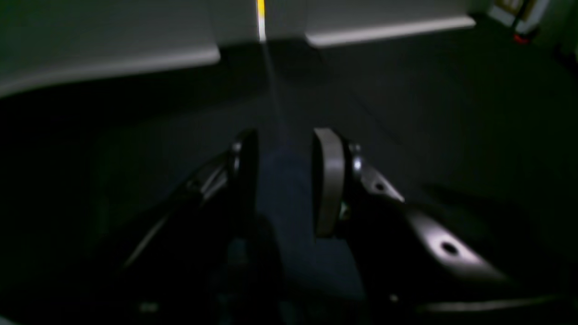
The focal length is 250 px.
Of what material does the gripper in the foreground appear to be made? The gripper appears to be made of a dark, rigid material such as plastic or metal.
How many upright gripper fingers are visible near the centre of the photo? Two upright gripper fingers are visible.
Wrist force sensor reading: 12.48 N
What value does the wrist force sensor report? The wrist force sensor reports 12.48 N.
Is the separation between the spot at pixel (104,35) and the camera under 91 cm? Write 1 for yes and 0 for no. 1
Depth reading at the spot at (287,205)? Round it. 32 cm
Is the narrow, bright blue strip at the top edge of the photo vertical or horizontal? The narrow, bright strip at the top edge is vertical, but it is yellow rather than blue.
Can you tell how far the spot at pixel (305,165) is from the camera? Round it. 36 cm
What's the distance to the spot at pixel (565,248) from the camera position? Round it. 28 cm
